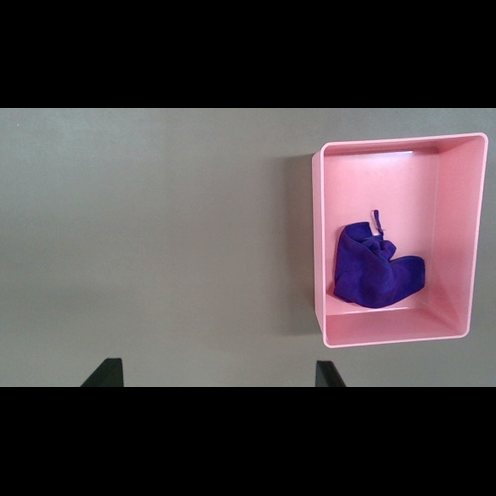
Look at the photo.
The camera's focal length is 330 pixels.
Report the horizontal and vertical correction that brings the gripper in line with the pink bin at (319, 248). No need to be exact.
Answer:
0.14m right / 0.02m up
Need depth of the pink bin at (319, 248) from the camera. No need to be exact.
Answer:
approximately 0.55m
